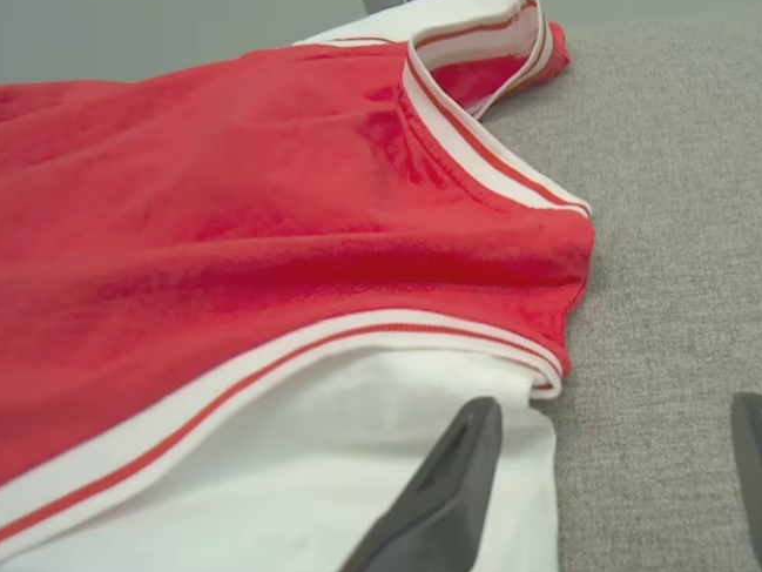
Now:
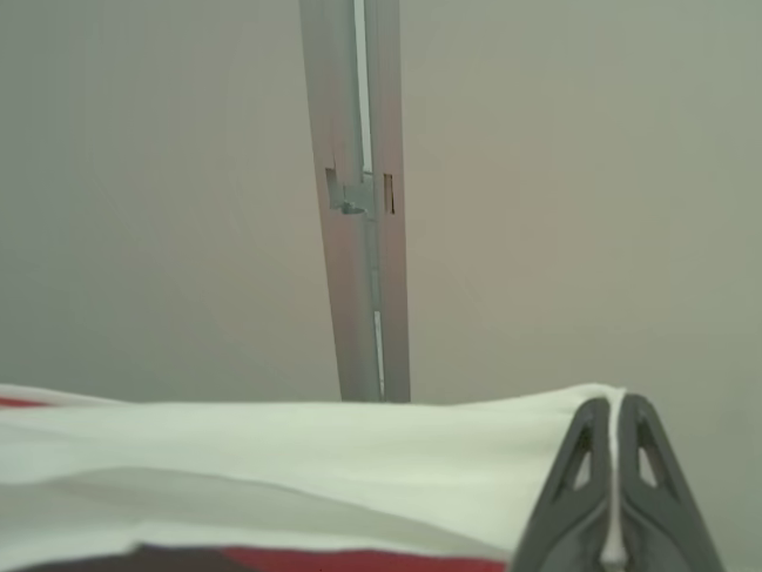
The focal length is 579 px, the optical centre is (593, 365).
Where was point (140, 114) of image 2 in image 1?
out of view
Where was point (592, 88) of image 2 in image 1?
out of view
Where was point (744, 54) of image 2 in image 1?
out of view
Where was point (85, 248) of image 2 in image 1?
out of view
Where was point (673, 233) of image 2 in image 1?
out of view
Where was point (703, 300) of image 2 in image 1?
out of view
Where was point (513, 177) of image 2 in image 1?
out of view
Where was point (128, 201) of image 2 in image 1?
out of view
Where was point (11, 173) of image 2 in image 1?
out of view
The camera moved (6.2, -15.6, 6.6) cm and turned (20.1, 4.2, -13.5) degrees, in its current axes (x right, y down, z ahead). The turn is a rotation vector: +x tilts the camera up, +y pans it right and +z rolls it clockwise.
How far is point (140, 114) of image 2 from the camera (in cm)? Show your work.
Same point in image 1: out of view, so can't triangulate
Depth ≈ 46.6 cm
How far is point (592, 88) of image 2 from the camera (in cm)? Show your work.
Same point in image 1: out of view, so can't triangulate
Depth ≈ 43.5 cm
